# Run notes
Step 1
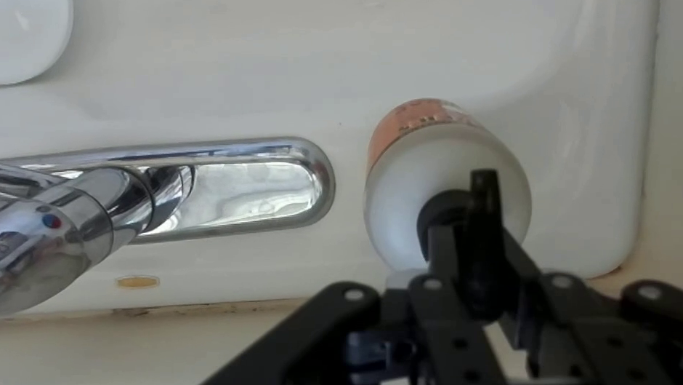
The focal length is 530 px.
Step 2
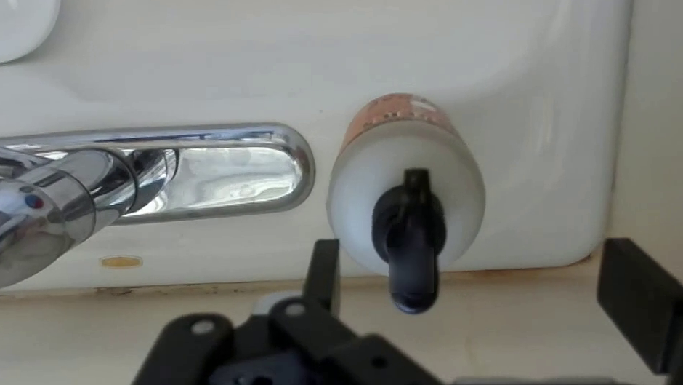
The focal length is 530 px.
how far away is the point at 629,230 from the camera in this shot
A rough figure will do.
About 34cm.
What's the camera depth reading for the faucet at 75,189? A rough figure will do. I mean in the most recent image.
About 28cm.
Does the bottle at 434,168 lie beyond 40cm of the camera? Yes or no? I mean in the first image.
No.
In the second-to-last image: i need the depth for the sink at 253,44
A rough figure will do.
About 49cm.
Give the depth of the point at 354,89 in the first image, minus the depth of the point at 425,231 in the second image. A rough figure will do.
32cm.
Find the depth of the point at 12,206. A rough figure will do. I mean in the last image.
About 24cm.
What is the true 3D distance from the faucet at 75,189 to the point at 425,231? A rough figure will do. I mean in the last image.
About 20cm.
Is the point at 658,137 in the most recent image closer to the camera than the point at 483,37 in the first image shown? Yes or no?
Yes.
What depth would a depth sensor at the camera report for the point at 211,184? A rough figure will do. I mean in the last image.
About 33cm.
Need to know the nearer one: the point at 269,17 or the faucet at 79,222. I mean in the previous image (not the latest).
The faucet at 79,222.
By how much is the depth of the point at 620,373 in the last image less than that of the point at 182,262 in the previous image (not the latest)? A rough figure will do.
6cm.
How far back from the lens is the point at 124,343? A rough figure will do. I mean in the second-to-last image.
About 34cm.
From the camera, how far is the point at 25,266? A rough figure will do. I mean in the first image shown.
About 22cm.
